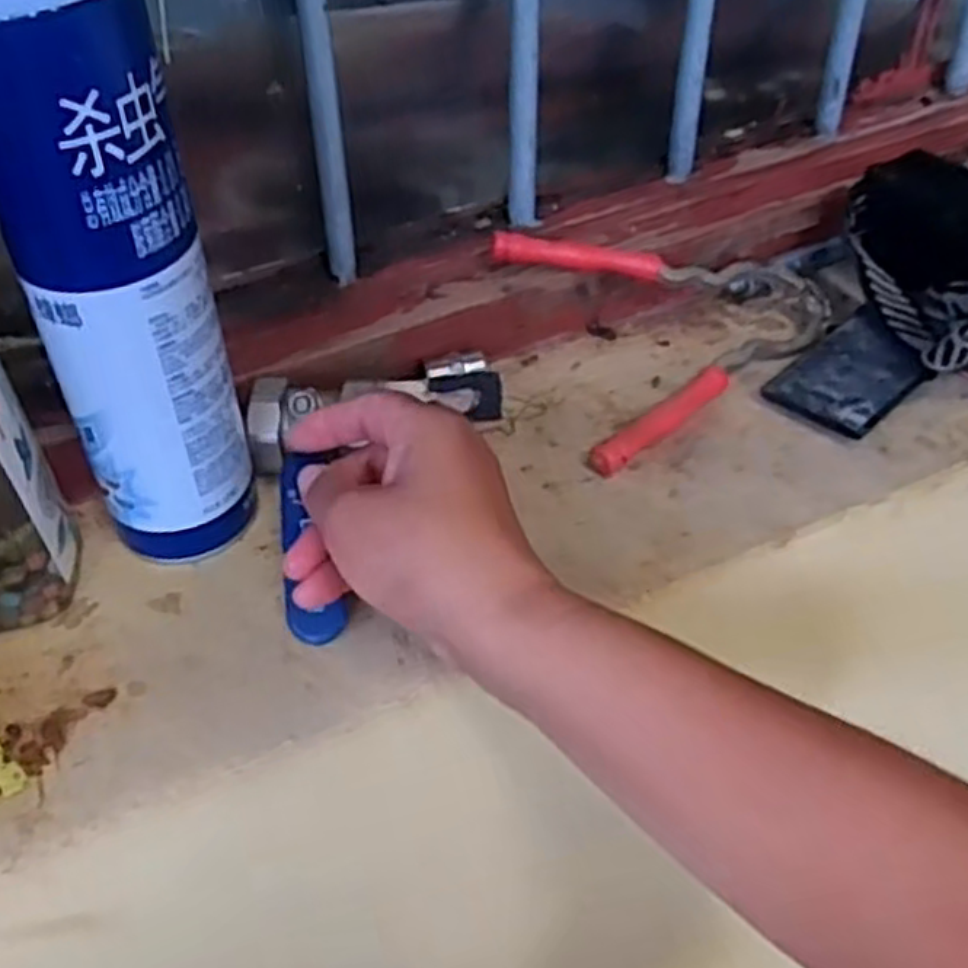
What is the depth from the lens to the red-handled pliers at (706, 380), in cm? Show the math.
Edge pixels: (493, 240), (831, 324)
Real size parallel to the image plane ≈ 17.6 cm
Apparent size = √((831 - 493)² + (324 - 240)²) = 348 px
Focal length ≈ 980 px
Depth = focal length · real size / apparent size = 980 · 17.6 / 348 = 49.6 cm
